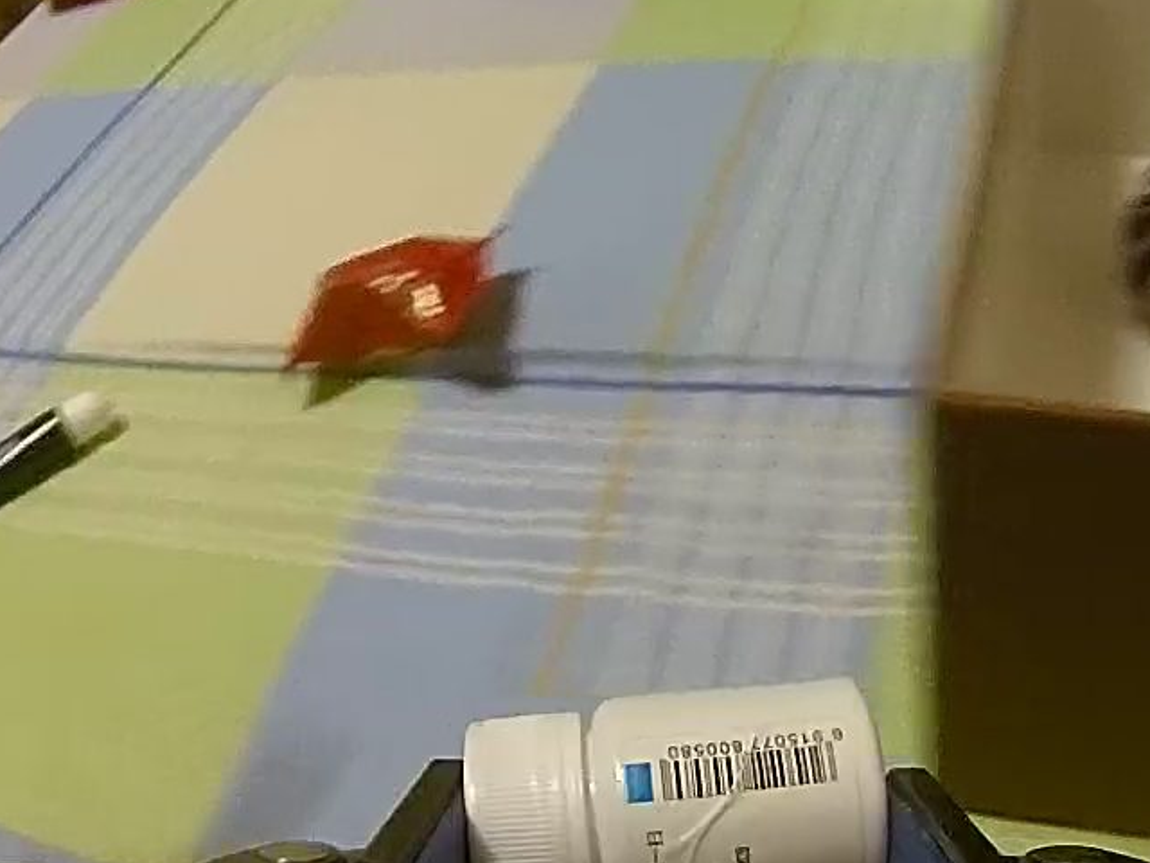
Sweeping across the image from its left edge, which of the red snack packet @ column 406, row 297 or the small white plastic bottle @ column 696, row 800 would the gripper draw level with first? The red snack packet.
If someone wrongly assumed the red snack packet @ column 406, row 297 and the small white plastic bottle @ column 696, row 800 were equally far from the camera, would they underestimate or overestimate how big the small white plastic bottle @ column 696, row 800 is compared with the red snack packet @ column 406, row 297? Overestimate.
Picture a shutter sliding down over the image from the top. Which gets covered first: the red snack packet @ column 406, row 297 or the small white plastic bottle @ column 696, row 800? The red snack packet.
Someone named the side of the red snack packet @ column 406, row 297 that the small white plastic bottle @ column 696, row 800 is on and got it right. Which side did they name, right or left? Right.
